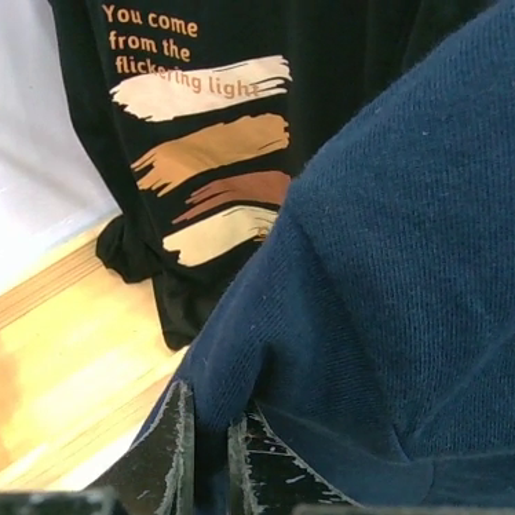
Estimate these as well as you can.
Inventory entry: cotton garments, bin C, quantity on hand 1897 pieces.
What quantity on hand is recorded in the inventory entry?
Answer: 1897 pieces
For the navy t-shirt at (453, 276), what's the left/right correction for the gripper? A rough figure will do. Don't use digits.
Answer: Right by forty-nine millimetres
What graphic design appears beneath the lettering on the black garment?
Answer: It bears brushstroke-like bands in cream, tan and brown tones.
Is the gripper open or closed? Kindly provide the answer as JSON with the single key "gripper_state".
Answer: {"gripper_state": "closed"}
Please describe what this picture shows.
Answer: The picture shows a robot gripper holding a piece of dark blue fabric, with a black printed garment lying behind it near a light wooden surface.
